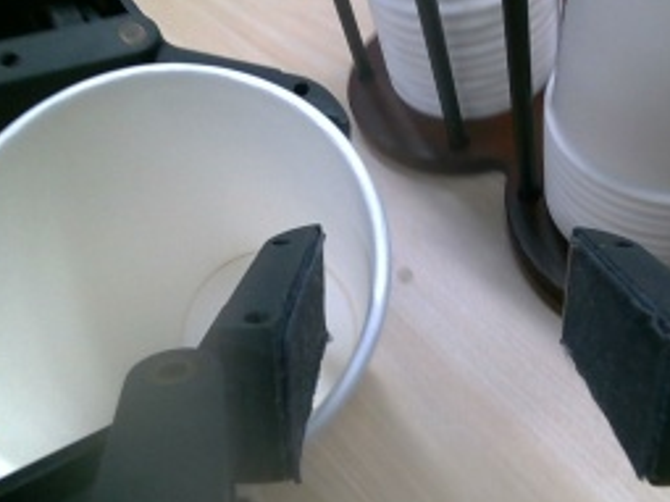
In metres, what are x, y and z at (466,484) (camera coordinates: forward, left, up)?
(0.170, -0.040, -0.070)

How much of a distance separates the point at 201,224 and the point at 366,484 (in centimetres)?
9.7

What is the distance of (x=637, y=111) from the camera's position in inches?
4.97

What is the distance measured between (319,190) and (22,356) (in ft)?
0.210

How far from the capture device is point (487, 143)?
22.0 centimetres

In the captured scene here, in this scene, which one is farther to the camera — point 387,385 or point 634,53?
point 387,385

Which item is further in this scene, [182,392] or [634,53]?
[634,53]

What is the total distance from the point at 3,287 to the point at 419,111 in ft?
0.566

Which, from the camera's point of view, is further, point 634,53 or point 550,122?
point 550,122

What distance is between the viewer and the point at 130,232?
13.3 centimetres

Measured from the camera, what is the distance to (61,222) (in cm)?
12.1

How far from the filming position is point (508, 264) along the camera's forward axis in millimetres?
202

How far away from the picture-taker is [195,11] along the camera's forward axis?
0.347m

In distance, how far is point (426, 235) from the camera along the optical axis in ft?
0.720

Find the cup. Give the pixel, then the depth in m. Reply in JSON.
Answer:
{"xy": [103, 237], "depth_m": 0.129}

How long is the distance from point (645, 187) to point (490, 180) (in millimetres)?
86

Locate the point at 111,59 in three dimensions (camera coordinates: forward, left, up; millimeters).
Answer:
(114, 43, 37)

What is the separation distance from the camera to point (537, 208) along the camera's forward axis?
0.648 feet
